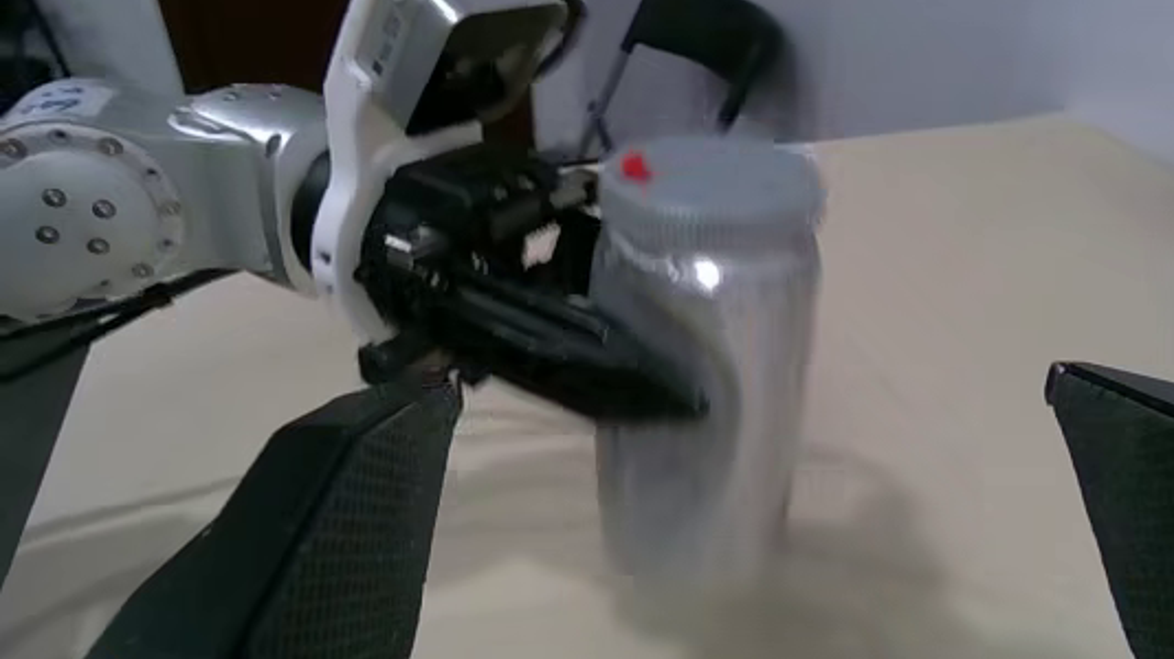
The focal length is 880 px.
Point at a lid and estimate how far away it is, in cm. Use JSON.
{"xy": [700, 192], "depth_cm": 19.9}
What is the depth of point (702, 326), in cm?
19.7
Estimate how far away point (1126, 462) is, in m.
0.086
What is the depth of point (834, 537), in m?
0.359
